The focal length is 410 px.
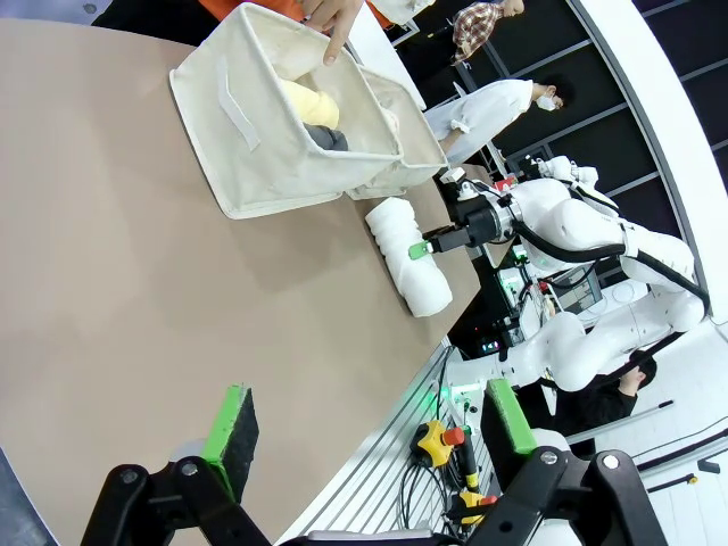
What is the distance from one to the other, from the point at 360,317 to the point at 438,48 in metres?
2.948

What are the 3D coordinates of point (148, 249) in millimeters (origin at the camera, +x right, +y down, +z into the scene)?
(-197, -27, 343)

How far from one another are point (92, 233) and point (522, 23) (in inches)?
179.93

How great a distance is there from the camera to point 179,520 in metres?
0.086

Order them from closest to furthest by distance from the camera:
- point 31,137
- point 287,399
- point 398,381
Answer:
point 31,137
point 287,399
point 398,381

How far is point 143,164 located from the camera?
14.45 inches

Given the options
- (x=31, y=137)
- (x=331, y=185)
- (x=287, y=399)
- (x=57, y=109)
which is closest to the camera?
(x=31, y=137)

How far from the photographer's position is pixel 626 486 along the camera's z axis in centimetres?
7.5

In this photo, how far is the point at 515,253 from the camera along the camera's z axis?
96.59 inches

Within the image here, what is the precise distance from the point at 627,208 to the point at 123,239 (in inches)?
171.17

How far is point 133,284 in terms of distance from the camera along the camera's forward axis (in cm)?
31.7

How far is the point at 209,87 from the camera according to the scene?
1.350 ft

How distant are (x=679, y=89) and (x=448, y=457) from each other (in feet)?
13.271

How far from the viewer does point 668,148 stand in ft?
9.861

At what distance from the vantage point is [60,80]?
298 mm

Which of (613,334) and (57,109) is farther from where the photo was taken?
(613,334)

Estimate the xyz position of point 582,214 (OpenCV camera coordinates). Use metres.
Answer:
(0.368, -0.109, 0.618)

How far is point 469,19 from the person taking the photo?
247.1 centimetres

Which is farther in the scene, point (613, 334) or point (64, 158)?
point (613, 334)

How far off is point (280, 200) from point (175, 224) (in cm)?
15.2

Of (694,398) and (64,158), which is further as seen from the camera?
(694,398)

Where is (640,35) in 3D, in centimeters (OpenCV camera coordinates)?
(268.0, -235.2, 281.5)

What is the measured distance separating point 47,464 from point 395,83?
88.7 cm
